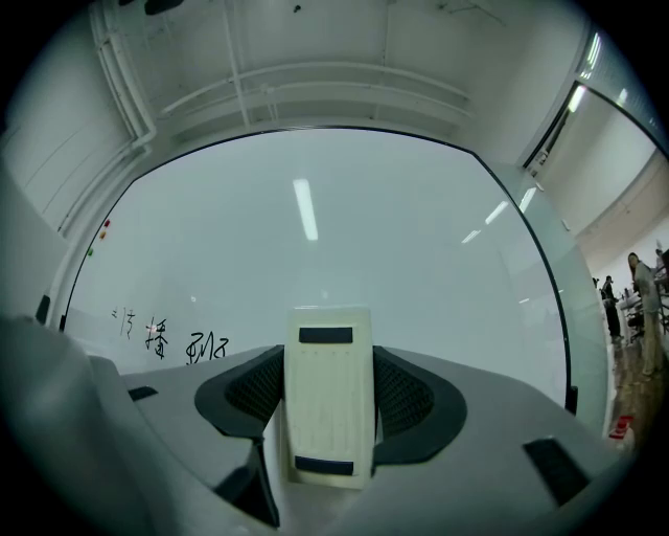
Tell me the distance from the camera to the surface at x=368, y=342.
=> Approx. 8.7 centimeters.
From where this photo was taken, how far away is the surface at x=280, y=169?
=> Approx. 21.7 centimeters.
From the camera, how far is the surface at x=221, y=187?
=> Approx. 20.4 centimeters.
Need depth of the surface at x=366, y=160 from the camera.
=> Approx. 22.7 centimeters.
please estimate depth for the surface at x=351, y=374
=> Approx. 8.0 centimeters.
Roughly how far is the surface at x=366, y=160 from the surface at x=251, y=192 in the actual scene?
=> Approx. 18.6 centimeters.
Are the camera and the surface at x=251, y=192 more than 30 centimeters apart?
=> No.
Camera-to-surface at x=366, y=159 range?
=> Approx. 22.8 centimeters.
